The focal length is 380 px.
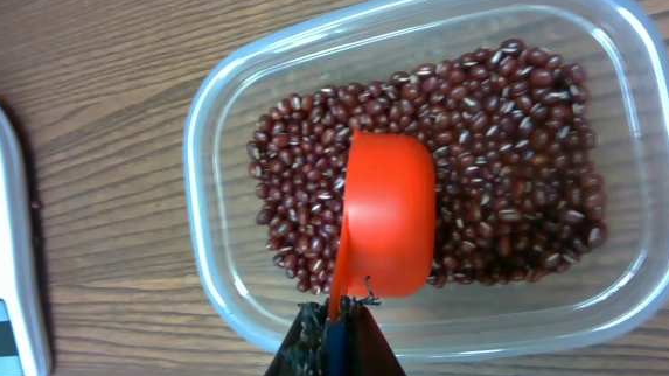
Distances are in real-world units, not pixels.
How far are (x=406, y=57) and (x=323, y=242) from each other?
82 mm

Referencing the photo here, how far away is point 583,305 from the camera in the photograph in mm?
111

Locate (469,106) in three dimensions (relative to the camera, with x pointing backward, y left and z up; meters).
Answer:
(-0.148, -0.054, 0.032)

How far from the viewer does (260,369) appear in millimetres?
217

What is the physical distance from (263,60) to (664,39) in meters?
0.172

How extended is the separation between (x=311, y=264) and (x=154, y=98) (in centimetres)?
15.5

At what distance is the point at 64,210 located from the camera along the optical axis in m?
0.262

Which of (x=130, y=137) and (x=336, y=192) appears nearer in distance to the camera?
(x=336, y=192)

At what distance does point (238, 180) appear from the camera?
15.9 centimetres

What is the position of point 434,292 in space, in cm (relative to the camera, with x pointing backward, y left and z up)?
(-18.7, -5.0, -5.2)

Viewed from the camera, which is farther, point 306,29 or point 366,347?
point 306,29

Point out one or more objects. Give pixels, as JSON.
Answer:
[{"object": "scoop", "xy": [383, 210]}]

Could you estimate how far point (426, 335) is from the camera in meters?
0.123

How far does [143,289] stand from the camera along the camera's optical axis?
0.794ft

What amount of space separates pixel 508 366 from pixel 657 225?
0.105 meters

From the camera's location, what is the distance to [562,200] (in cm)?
13.5

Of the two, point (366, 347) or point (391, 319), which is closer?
point (366, 347)

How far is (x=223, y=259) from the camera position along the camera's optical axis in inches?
5.72
